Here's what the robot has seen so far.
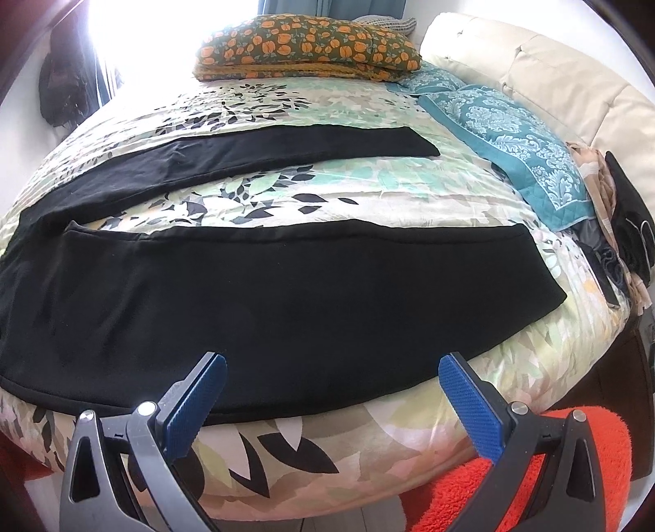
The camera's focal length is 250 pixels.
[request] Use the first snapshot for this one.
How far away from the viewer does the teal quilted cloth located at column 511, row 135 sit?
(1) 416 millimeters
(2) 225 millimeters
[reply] (1) 416 millimeters
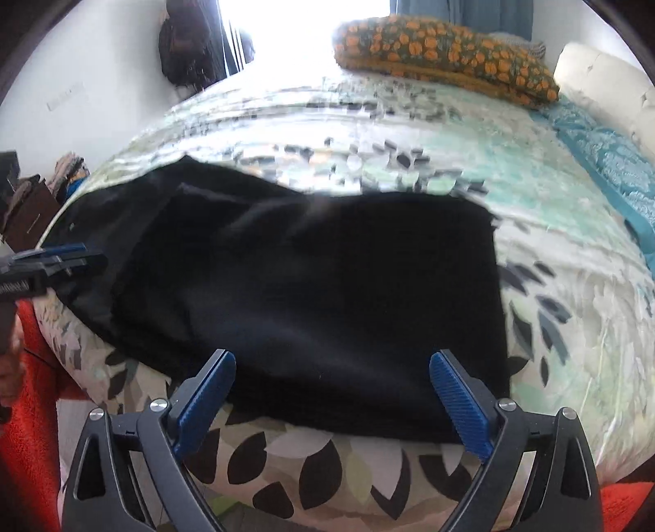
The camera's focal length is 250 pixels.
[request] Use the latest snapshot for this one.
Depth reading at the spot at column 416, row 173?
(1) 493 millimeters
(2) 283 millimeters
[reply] (2) 283 millimeters
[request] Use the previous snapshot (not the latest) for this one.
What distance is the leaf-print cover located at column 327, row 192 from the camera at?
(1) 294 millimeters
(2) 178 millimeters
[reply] (1) 294 millimeters
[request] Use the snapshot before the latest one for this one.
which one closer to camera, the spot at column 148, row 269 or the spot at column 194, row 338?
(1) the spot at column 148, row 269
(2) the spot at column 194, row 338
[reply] (2) the spot at column 194, row 338
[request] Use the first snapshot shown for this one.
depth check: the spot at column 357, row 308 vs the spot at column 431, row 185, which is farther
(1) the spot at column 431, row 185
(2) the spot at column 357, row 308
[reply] (1) the spot at column 431, row 185
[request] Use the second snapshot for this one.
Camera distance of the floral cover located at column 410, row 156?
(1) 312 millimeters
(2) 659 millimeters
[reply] (1) 312 millimeters
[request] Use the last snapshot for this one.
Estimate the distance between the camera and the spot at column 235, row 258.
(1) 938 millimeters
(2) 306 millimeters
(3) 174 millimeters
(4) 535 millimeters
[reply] (3) 174 millimeters
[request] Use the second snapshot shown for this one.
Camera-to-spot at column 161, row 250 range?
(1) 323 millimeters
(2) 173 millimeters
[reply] (2) 173 millimeters
